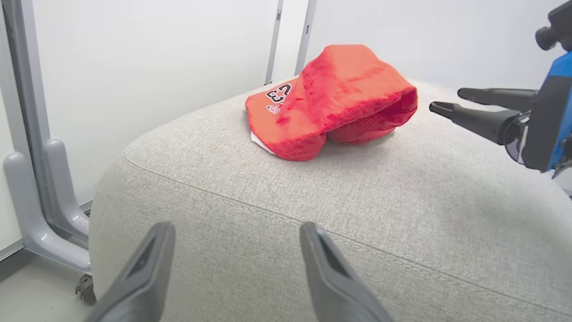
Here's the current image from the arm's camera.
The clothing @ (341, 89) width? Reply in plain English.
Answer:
Just about 92 millimetres.
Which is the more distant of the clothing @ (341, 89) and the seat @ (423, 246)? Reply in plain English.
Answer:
The clothing, I'd say.
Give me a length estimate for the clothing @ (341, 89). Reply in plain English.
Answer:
Roughly 166 millimetres.
